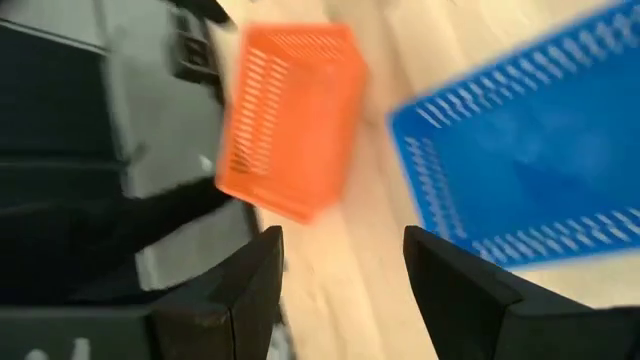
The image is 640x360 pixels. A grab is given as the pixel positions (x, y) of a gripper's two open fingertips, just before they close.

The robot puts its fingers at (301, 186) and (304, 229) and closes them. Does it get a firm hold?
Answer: Yes

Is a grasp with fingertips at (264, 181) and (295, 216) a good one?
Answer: No

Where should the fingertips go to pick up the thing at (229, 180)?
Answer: [[274, 222], [284, 173]]

